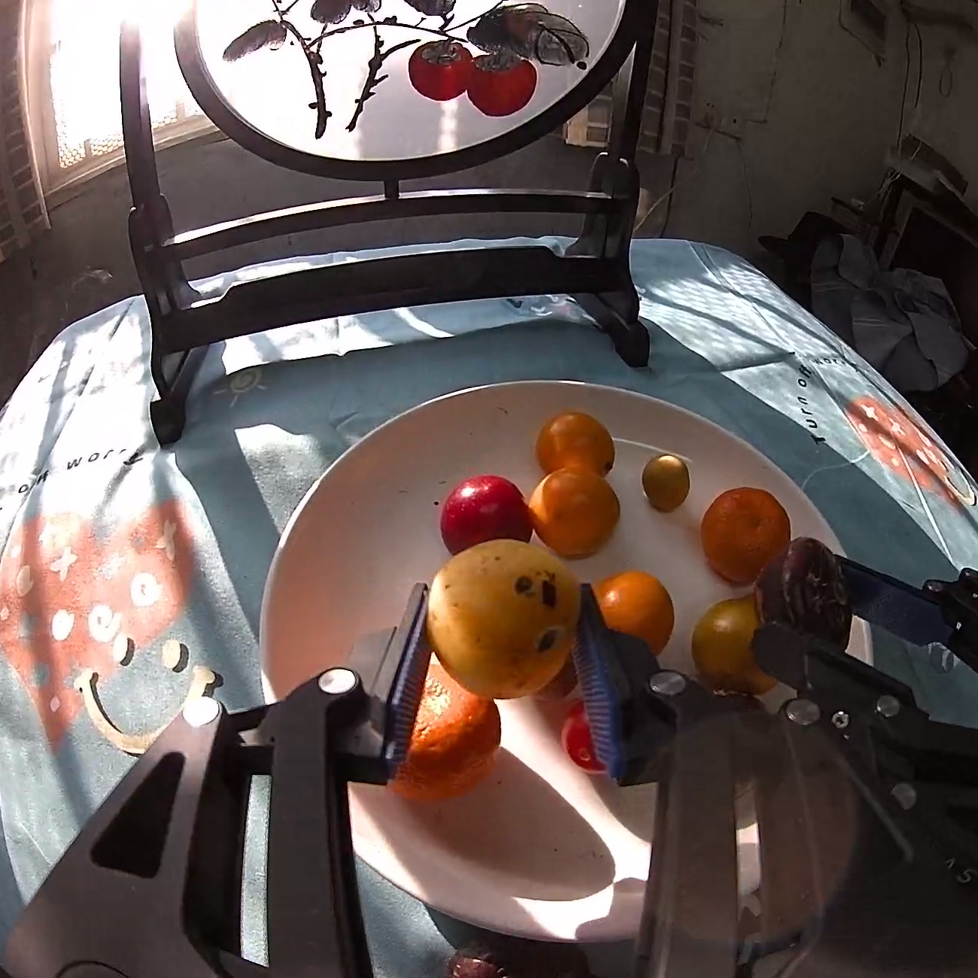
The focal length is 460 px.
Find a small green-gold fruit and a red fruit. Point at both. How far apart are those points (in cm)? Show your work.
Small green-gold fruit: pixel (665, 481), depth ≈ 22.1 cm
Red fruit: pixel (485, 511), depth ≈ 18.2 cm
Offset across the image ≈ 8.9 cm
Depth offset = 22.1 − 18.2 = 3.9 cm
Total distance = √(offset across the image² + depth offset²) = √(8.9² + 3.9²) = 9.7 cm
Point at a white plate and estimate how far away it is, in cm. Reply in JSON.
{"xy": [350, 526], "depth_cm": 19.4}
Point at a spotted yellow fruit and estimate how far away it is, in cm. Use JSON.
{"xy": [500, 617], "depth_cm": 9.5}
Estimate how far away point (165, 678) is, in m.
0.147
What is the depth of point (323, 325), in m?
0.343
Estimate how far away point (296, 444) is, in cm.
23.6
